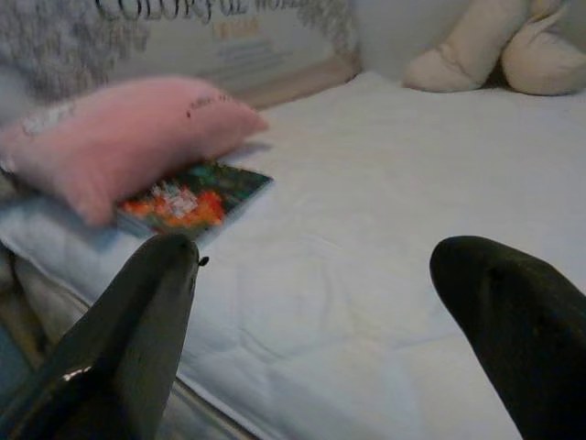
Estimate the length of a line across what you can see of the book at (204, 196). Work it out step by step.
Real size ≈ 20.5 cm
Edges: (137, 235), (251, 170)
Apparent size = √((251 − 137)² + (235 − 170)²) = 131 px
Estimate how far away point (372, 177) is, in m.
0.60
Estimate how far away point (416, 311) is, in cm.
35.0
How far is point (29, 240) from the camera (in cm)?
55.1
